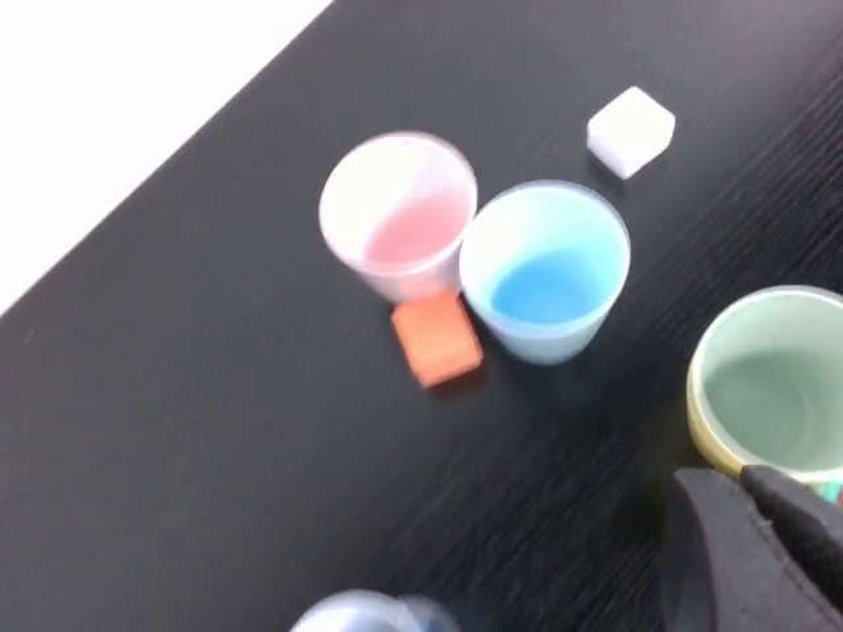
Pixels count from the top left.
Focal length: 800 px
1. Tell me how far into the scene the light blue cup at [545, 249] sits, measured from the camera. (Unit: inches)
around 17.2 inches
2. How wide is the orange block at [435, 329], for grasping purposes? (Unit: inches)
around 1.5 inches
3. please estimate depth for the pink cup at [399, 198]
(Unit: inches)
around 18.2 inches
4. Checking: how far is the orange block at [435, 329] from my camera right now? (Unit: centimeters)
around 42.8 centimeters
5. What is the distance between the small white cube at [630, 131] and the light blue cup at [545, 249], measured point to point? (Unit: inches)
around 4.0 inches
